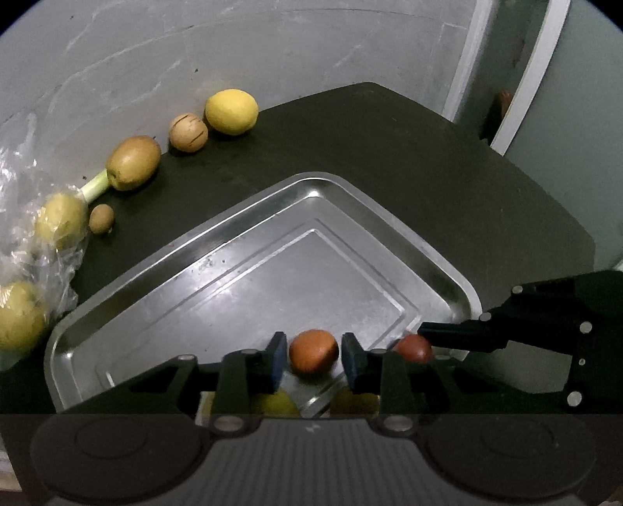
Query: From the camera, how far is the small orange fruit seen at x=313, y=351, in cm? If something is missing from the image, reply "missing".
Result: 16.5
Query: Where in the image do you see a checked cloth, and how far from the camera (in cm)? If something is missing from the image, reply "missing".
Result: missing
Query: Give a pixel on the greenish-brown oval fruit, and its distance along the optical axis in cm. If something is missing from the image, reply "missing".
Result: x=133, y=163, 22.9 cm
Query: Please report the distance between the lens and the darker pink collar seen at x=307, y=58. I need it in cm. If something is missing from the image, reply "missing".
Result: missing
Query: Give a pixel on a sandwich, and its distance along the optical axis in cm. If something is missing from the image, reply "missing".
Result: missing
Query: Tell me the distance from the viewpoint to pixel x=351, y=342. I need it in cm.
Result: 13.8
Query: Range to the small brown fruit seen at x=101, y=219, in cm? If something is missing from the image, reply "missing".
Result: 21.5
